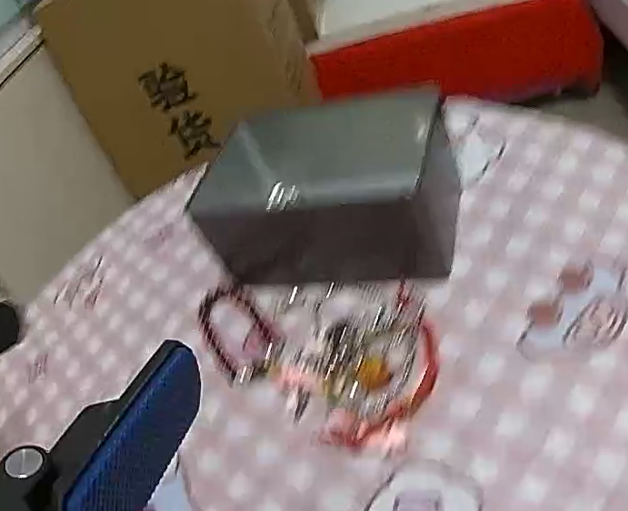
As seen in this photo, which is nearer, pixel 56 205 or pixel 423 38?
pixel 56 205

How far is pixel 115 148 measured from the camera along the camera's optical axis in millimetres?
1208

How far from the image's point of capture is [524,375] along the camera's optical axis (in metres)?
0.250

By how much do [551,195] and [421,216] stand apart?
0.101 meters

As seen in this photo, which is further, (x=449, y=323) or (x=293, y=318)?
(x=293, y=318)

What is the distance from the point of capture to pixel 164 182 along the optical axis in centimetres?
126.8

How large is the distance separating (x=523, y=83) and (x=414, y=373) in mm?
1355

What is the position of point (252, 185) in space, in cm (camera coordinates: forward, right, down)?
(39.0, -4.4, -4.8)

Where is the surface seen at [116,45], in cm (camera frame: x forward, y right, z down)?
(102.1, -40.9, -39.8)

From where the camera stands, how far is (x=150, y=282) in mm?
405

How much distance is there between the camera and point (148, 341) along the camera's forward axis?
36.4 centimetres

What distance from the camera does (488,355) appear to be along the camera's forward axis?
0.266 meters

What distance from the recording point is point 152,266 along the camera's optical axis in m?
0.418

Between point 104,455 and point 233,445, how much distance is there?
217 mm

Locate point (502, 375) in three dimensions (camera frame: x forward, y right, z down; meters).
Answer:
(0.255, 0.088, 0.059)

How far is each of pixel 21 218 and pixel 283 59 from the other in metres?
0.607

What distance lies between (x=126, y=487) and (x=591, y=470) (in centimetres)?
19.7

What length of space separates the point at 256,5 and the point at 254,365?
86.8 centimetres

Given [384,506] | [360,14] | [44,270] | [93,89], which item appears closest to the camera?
[384,506]

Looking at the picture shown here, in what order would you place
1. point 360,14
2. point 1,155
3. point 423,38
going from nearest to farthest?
point 1,155 → point 423,38 → point 360,14

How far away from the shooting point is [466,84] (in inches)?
56.05

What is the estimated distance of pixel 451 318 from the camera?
0.289 metres

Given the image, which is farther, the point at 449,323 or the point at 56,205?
the point at 56,205
